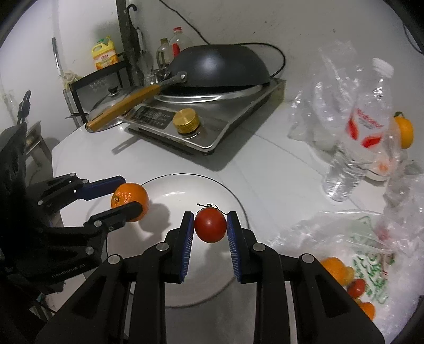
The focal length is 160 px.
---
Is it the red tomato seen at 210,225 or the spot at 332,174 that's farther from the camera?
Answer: the spot at 332,174
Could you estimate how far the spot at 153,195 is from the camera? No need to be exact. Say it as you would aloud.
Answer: twenty-three centimetres
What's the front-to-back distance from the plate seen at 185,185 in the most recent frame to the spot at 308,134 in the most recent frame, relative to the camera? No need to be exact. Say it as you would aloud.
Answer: seven centimetres
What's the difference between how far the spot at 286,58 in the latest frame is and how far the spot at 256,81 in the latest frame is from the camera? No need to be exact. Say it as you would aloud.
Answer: six centimetres
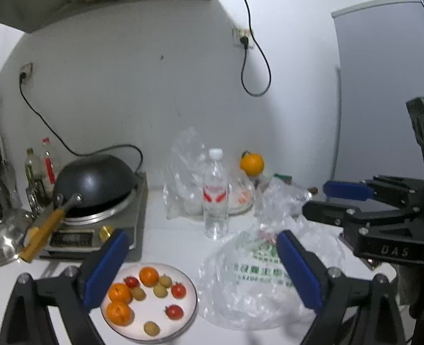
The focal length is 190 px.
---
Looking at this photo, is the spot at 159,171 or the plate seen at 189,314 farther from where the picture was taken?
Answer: the spot at 159,171
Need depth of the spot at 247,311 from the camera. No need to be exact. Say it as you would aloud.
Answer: twenty-seven centimetres
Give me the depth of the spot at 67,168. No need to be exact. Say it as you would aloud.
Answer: forty-six centimetres
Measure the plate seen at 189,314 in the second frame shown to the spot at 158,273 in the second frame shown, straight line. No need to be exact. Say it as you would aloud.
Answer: eleven centimetres
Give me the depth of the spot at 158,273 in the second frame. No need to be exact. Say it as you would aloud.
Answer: thirty-two centimetres
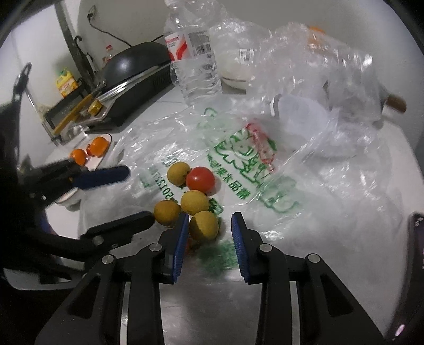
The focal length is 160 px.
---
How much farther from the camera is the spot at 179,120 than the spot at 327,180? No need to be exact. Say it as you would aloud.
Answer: eight centimetres
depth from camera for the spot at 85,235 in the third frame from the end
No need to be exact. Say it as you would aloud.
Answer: nine centimetres
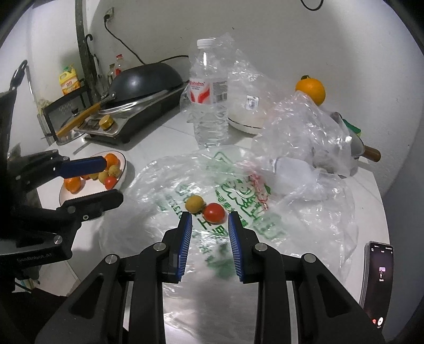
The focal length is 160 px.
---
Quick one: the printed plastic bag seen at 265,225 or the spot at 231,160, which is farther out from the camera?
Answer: the spot at 231,160
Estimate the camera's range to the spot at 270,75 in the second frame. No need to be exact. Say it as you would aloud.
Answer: sixty-six centimetres
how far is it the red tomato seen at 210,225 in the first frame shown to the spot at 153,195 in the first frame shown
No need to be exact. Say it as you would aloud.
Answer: fourteen centimetres
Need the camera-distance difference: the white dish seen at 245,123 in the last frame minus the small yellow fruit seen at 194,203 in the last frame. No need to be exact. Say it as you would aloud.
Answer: thirteen centimetres
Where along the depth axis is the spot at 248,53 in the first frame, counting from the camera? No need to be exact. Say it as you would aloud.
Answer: thirty-two centimetres
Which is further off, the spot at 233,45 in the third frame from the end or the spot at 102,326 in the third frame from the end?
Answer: the spot at 233,45 in the third frame from the end
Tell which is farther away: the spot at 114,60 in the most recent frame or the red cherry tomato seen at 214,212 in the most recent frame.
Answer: the spot at 114,60 in the most recent frame
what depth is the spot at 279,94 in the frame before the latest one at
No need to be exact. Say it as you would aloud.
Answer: thirteen centimetres
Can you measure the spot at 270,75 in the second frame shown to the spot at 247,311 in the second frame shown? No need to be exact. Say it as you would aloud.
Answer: seventy-five centimetres
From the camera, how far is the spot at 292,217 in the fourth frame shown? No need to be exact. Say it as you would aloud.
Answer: twenty centimetres
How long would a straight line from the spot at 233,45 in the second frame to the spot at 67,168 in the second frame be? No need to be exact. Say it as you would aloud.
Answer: seventy-five centimetres
